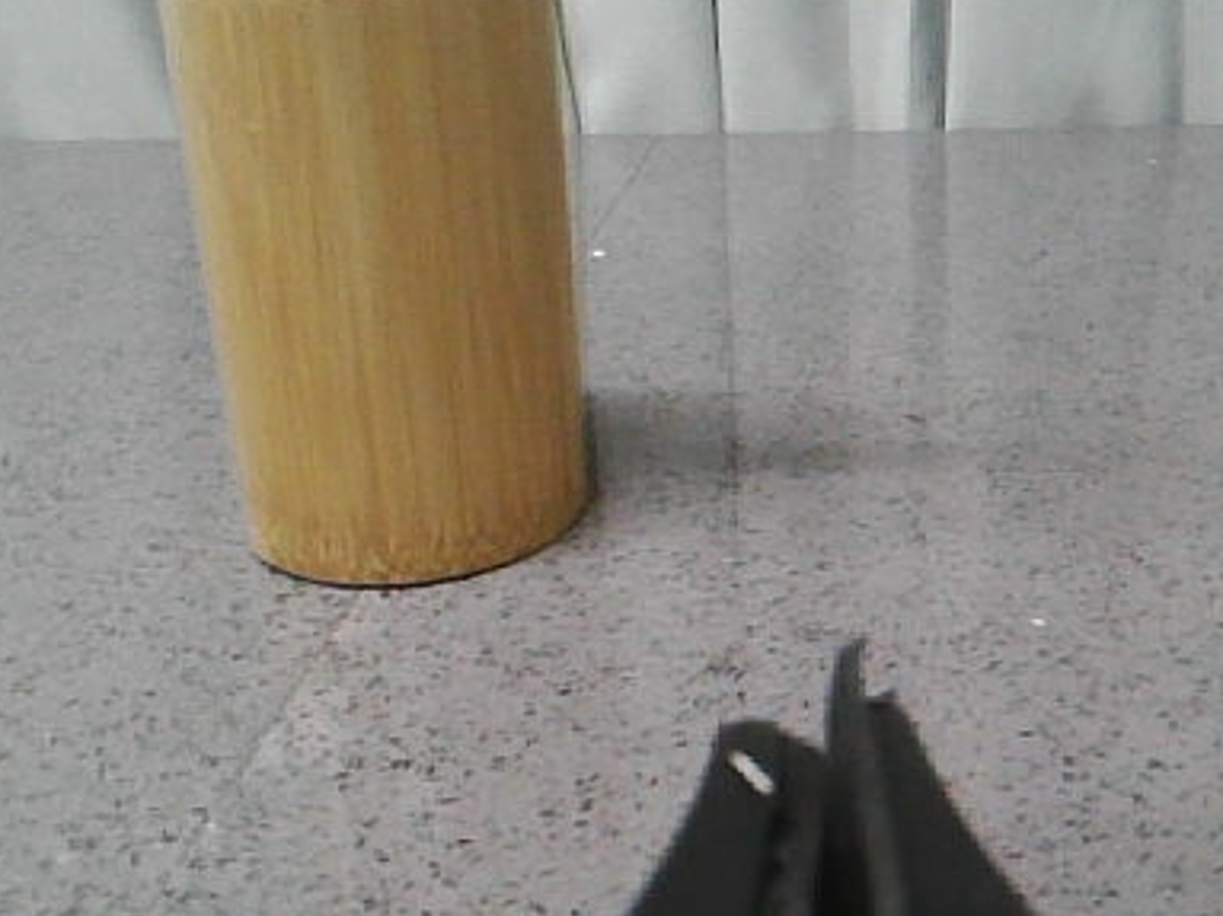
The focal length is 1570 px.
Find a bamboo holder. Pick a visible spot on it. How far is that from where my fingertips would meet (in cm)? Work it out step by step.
Where the fingertips would meet: at (828, 834), depth: about 11.7 cm
Bamboo holder: at (362, 87), depth: about 30.8 cm
Ahead = object depth - fingertip depth = 30.8 - 11.7 = 19.1 cm
Right of the fingertips: about -8.6 cm
Down from the fingertips: about -9.4 cm
Straight-line distance = sqrt(ahead^2 + right^2 + down^2) = sqrt(19.1^2 + (-8.6)^2 + (-9.4)^2) = 23.0 cm
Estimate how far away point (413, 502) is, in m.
0.343
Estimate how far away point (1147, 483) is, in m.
0.390
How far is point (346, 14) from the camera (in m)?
0.303
